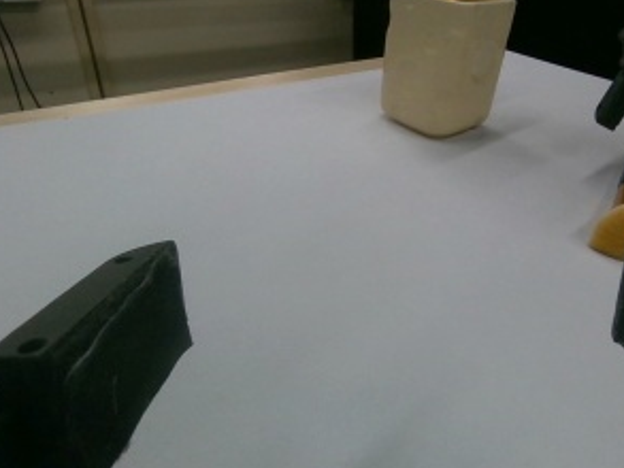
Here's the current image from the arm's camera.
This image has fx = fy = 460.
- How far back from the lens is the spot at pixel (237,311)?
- roughly 8.6 inches
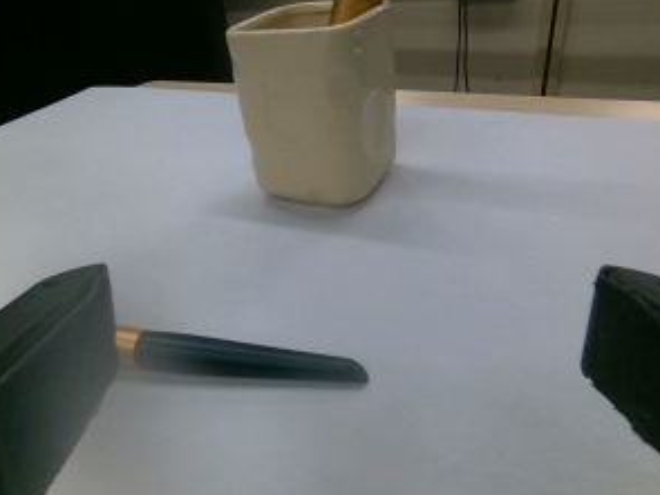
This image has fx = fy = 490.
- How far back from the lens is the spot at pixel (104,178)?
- roughly 15.4 inches
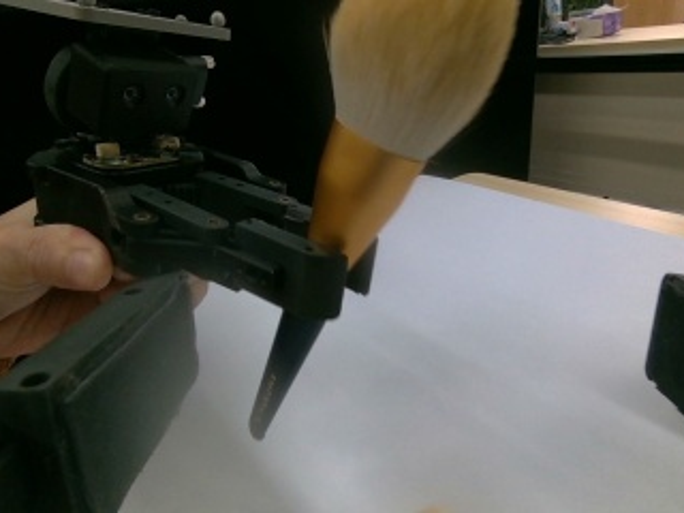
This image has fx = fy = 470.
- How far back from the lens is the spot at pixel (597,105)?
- roughly 57.0 inches
